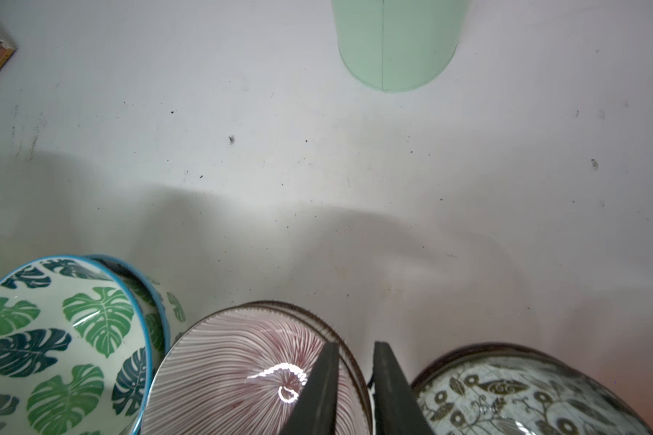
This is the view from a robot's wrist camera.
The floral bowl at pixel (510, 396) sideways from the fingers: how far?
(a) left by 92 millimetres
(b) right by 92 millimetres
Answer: (b) right by 92 millimetres
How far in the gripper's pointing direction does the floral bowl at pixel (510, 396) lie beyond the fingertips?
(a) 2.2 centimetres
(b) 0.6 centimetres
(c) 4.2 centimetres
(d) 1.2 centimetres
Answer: (a) 2.2 centimetres
